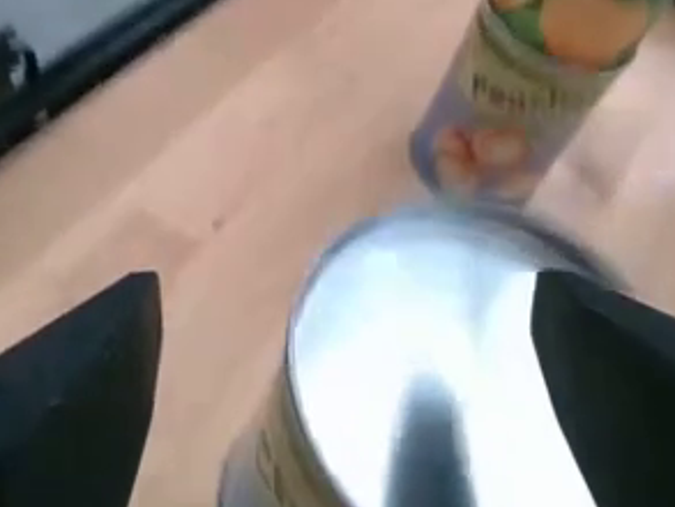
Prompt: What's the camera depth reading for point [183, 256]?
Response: 12.7 inches

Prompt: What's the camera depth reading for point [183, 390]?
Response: 11.5 inches

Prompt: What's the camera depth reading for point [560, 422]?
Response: 4.0 inches

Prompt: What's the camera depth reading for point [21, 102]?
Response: 13.3 inches

